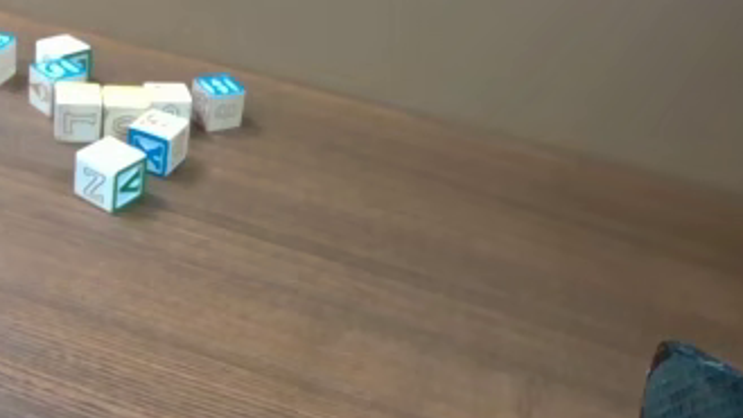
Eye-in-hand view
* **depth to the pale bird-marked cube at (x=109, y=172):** 16.5 inches
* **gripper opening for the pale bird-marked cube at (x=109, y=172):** 1.6 inches
